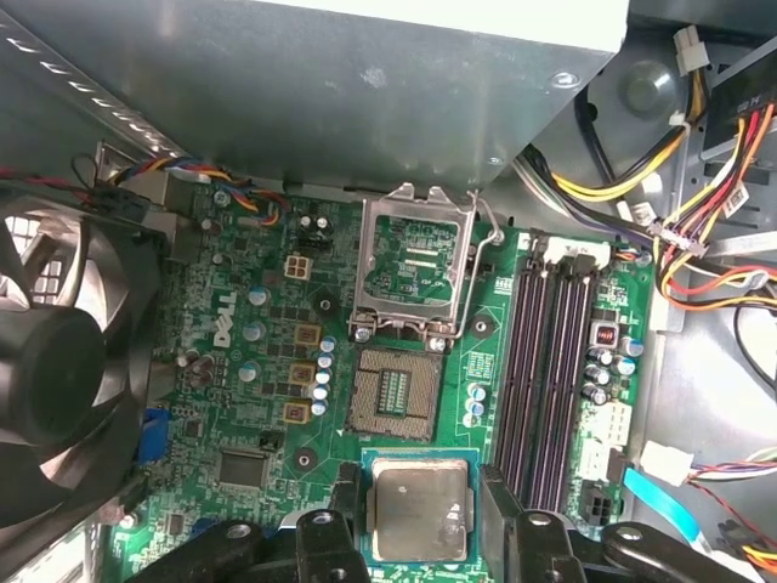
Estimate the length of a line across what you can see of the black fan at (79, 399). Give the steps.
True span ≈ 9.4 cm
Opposite edges: (79, 211), (79, 521)
Span in the image = 521 - 211 = 310 px
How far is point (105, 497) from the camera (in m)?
0.16
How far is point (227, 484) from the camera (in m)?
0.23
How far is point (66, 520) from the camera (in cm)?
14.1
